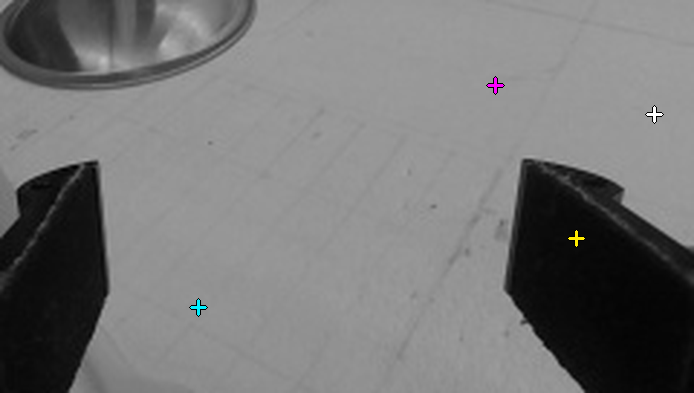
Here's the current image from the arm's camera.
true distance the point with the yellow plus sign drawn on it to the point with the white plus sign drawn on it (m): 0.22
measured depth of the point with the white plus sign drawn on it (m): 0.28
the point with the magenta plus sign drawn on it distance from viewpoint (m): 0.30
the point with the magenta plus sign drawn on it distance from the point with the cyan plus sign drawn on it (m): 0.17
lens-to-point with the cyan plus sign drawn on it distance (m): 0.20
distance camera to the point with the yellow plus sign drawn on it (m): 0.09
